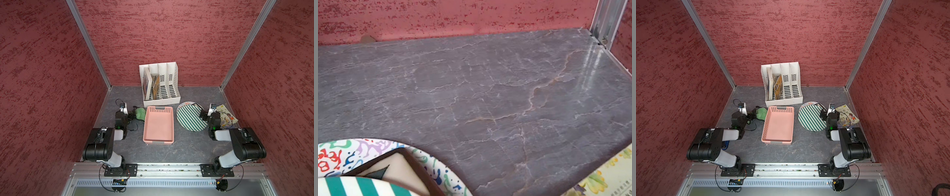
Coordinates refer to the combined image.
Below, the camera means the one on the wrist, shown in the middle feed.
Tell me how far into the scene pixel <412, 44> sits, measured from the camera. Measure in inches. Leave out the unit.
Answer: 15.7
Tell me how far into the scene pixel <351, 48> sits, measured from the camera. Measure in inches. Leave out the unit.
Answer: 15.5
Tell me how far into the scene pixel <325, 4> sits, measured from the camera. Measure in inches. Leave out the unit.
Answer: 15.8
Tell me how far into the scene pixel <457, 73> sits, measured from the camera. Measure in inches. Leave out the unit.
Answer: 13.5
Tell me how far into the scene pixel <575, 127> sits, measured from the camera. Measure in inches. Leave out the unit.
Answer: 10.5
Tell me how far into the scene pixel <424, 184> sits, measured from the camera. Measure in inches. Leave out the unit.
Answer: 7.6
